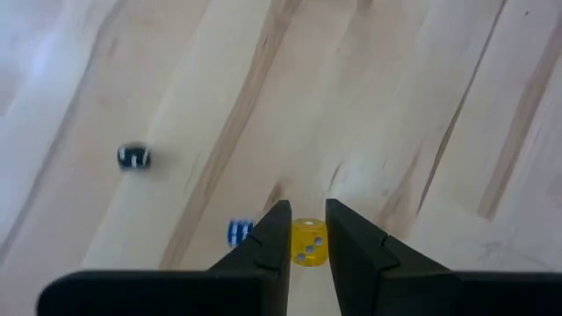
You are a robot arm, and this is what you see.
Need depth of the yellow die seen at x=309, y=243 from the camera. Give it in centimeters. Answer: 10.1 centimeters.
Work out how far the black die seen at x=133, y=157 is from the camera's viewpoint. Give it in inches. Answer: 6.4 inches.
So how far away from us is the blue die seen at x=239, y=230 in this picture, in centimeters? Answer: 16.1 centimeters.
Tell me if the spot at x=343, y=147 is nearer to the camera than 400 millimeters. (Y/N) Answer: Y.
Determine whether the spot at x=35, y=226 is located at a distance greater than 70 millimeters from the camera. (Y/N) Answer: Y.
